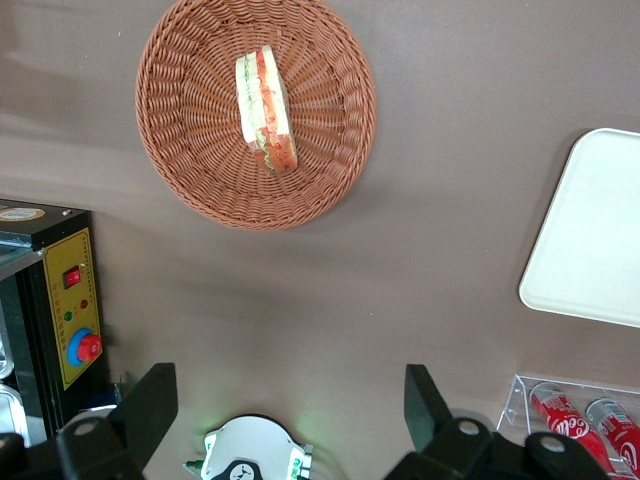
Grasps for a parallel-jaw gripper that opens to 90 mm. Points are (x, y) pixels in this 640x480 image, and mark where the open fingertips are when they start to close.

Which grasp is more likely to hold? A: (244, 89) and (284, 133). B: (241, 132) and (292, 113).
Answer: B

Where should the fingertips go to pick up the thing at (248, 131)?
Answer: [[236, 126], [295, 104]]

